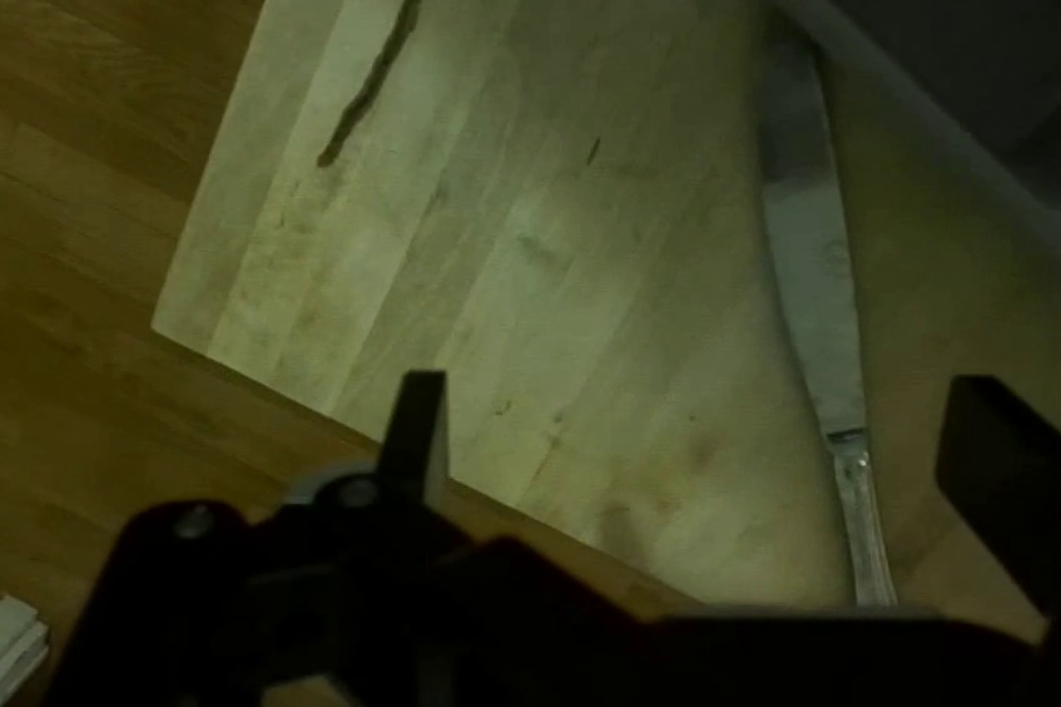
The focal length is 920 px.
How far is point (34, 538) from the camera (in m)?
1.487
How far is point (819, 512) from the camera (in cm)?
29.9
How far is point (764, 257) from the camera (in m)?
0.275
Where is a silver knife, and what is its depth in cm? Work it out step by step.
Location: (807, 232)
Endpoints: (786, 326), (856, 315)
Apparent size = √((856 − 786)² + (326 − 315)²) = 71 px
Actual size ≈ 2.0 cm
Depth = focal length × actual size ÷ apparent size = 920 × 2.0 ÷ 71 = 25.9 cm
